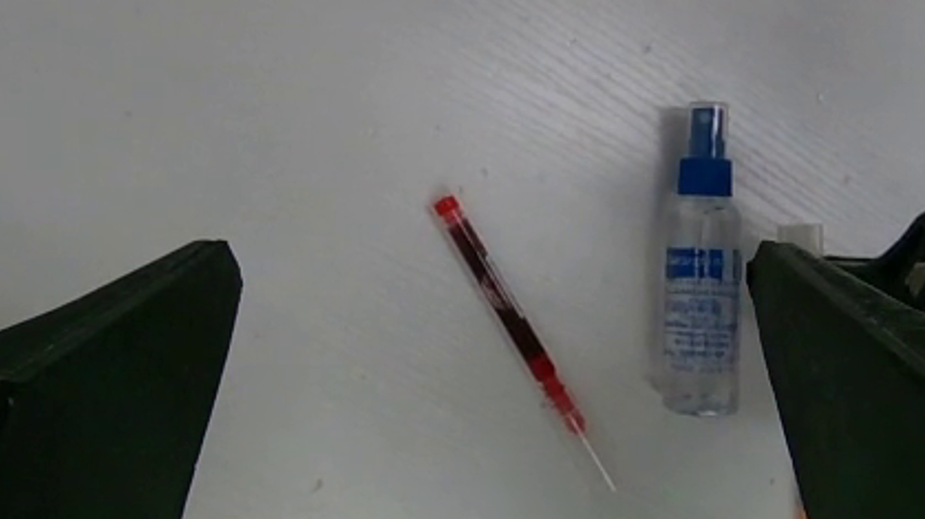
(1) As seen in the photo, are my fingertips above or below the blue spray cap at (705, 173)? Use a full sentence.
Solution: In the photo, the fingertips are below the blue spray cap at (705, 173).
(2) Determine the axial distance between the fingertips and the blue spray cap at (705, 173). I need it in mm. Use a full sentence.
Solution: Looking down the gripper's axis, the fingertips are behind the blue spray cap at (705, 173) by 142 millimetres.
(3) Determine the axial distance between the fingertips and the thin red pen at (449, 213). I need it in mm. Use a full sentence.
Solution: Looking down the gripper's axis, the fingertips are behind the thin red pen at (449, 213) by 123 millimetres.
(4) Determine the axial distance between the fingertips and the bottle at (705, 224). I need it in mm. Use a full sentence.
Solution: Looking down the gripper's axis, the fingertips are behind the bottle at (705, 224) by 126 millimetres.
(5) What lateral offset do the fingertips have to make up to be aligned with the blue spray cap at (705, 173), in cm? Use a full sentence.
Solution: The arm's lateral step to align the jaws with the blue spray cap at (705, 173) is 8.0 centimetres right.
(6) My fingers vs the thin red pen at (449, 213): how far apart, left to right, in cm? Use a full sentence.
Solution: The sideways correction needed to align the end effector with the thin red pen at (449, 213) is 2.5 centimetres left.
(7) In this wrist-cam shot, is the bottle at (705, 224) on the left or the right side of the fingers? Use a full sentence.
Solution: To center on the bottle at (705, 224), the arm must translate right.
